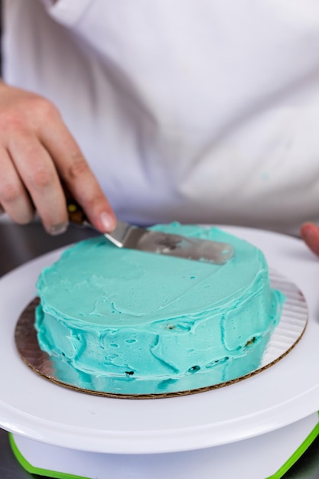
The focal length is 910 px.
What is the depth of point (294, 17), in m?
0.924
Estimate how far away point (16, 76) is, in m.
1.158
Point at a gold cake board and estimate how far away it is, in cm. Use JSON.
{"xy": [269, 357], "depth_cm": 72.5}
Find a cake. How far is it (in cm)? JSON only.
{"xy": [157, 315], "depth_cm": 72.9}
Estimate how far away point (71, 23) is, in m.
0.972
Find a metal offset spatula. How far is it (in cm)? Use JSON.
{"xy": [157, 239], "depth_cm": 86.2}
